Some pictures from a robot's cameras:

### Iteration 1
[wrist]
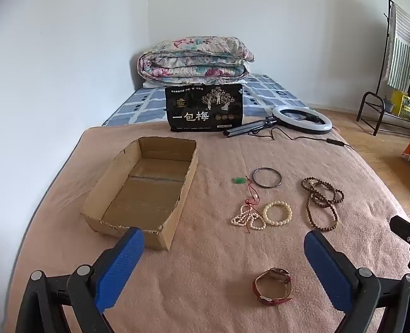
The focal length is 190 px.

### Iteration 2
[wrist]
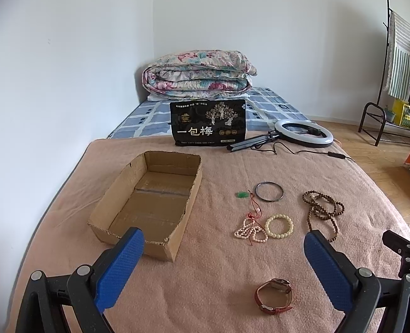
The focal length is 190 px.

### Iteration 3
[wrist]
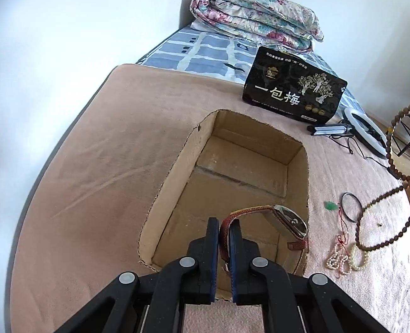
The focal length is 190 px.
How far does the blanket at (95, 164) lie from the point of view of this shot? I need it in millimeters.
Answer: 279
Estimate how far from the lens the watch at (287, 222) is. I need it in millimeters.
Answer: 109
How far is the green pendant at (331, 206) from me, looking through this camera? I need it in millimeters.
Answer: 305
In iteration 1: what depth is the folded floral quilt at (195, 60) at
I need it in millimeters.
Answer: 1098
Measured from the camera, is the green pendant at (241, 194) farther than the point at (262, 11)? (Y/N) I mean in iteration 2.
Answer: N
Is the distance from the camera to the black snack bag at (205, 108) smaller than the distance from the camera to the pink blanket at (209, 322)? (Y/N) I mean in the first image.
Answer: N
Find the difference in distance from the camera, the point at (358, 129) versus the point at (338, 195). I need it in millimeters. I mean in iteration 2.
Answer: 1183
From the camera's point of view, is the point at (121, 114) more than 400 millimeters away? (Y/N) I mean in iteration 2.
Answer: Y
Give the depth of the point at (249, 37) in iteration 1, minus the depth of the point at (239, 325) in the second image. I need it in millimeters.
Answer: 1185
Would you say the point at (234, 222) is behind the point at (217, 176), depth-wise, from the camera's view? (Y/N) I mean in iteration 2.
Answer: N
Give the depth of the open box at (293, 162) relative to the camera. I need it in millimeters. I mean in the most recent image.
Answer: 311
